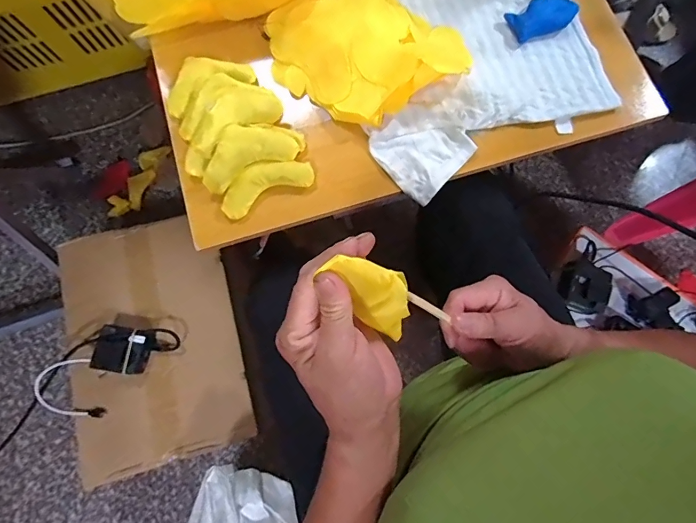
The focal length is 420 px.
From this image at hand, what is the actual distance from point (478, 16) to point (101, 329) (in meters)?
0.776

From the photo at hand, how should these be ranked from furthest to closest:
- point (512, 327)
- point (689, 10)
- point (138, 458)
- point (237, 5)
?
point (689, 10) > point (138, 458) > point (237, 5) > point (512, 327)

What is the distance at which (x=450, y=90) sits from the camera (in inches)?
19.52

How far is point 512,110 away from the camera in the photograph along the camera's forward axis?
0.484 meters

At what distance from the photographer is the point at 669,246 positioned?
0.936 metres

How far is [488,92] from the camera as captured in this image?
1.592 ft

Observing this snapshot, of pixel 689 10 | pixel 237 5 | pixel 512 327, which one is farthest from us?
pixel 689 10

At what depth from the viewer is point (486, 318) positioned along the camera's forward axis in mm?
339

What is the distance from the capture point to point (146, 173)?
102.3 cm

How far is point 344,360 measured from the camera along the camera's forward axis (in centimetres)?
26.1

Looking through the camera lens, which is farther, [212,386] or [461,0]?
[212,386]

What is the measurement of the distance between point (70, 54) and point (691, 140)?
154.8 cm

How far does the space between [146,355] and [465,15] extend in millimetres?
736

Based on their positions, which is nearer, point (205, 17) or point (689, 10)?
point (205, 17)

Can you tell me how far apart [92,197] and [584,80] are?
1.073 m

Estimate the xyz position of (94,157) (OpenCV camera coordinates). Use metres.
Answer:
(-0.617, -0.261, 1.074)

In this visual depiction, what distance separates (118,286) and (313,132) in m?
0.522

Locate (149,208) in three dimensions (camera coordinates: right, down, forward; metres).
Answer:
(-0.466, -0.132, 1.036)

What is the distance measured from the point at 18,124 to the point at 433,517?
1.305 m

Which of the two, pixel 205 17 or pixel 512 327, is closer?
pixel 512 327

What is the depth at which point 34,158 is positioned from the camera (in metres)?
1.089

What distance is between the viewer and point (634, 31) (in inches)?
41.74

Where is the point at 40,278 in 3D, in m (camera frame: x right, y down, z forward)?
(-0.682, 0.032, 1.013)
